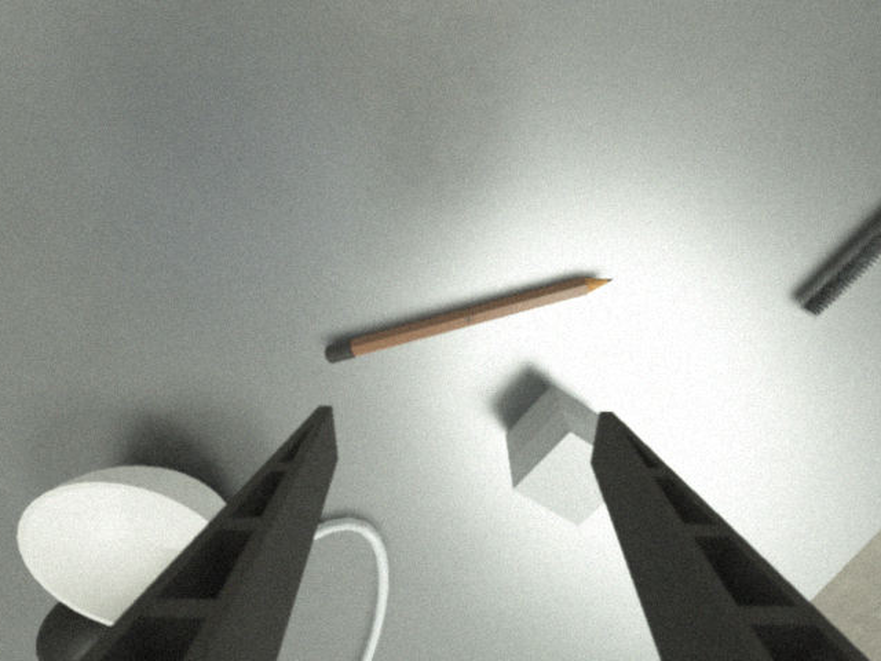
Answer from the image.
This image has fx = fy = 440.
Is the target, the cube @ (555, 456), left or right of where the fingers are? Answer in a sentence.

To line up with the cube @ (555, 456), the gripper must shift right.

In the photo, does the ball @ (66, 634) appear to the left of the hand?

yes

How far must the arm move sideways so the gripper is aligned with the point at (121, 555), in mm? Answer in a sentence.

Centering the tool tip on the point at (121, 555) calls for a sideways translation of 177 millimetres to the left.

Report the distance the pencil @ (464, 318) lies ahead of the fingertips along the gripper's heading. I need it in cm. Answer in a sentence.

Moving straight along its axis, the tool tip reaches the level of the pencil @ (464, 318) after 7.8 centimetres.

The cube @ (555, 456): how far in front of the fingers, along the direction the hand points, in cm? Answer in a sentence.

To be level with the cube @ (555, 456), the gripper must still advance 5.0 centimetres.

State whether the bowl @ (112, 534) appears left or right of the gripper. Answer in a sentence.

Horizontally, the bowl @ (112, 534) is offset from the gripper to the left.

